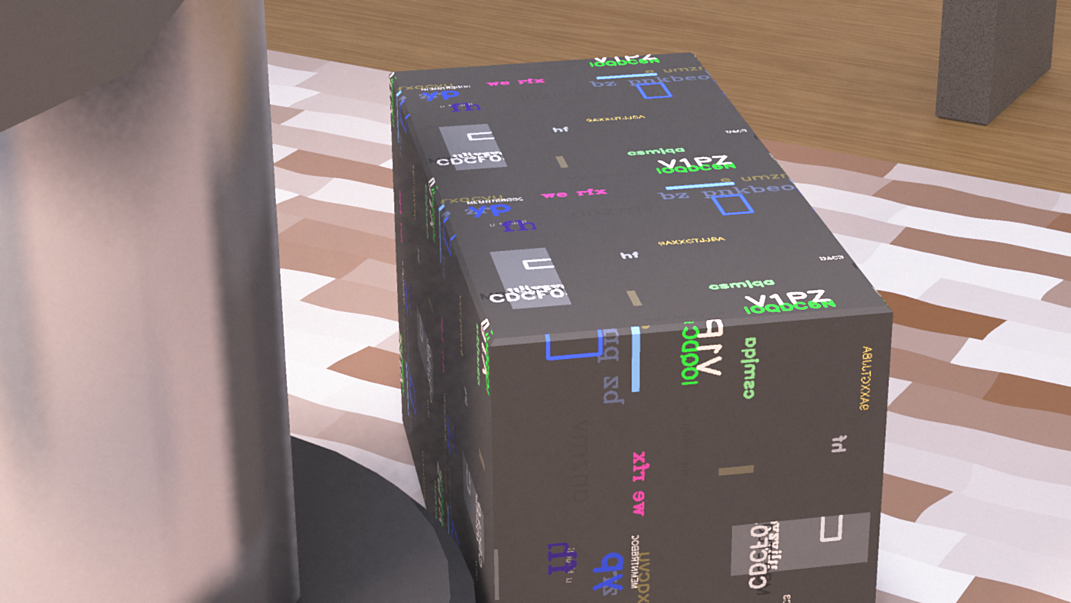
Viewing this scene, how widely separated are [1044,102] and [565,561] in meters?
2.35

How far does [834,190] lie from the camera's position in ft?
1.94

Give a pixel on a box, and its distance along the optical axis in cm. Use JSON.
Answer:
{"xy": [630, 342], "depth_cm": 33.5}

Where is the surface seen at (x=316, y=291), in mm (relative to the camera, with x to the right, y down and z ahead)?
(-52, -2, 537)

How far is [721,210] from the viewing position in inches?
14.79

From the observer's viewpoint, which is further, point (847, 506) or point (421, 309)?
point (421, 309)

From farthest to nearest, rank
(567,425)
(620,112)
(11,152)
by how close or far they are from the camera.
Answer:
(620,112) → (567,425) → (11,152)

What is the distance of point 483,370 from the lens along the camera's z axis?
341mm

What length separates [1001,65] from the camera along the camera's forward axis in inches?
99.79

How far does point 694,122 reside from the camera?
414 millimetres

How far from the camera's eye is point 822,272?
1.155ft

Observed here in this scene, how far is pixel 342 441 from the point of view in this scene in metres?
0.47

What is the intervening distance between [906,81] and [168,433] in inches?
96.20

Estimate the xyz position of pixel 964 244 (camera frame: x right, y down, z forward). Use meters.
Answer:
(0.106, -0.014, 0.559)

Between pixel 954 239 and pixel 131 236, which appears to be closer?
pixel 131 236

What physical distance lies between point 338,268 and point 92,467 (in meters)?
0.25

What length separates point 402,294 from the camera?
0.45 meters

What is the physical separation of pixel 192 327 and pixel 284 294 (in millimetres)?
233
